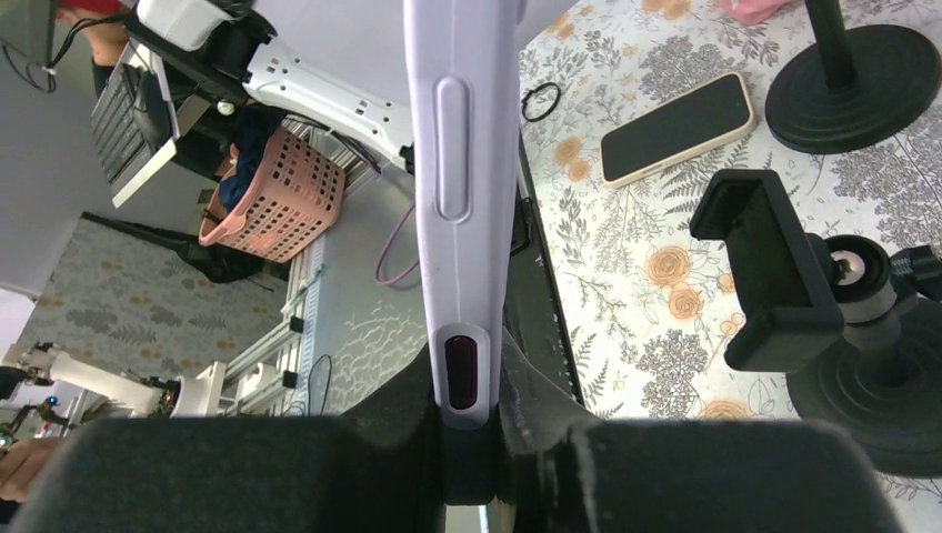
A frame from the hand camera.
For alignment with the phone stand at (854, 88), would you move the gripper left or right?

For the phone stand at (854, 88), it's right.

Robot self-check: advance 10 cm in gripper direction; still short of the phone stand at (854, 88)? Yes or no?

yes

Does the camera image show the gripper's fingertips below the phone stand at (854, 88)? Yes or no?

Yes.

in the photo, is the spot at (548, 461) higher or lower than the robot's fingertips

The spot at (548, 461) is lower in the photo.

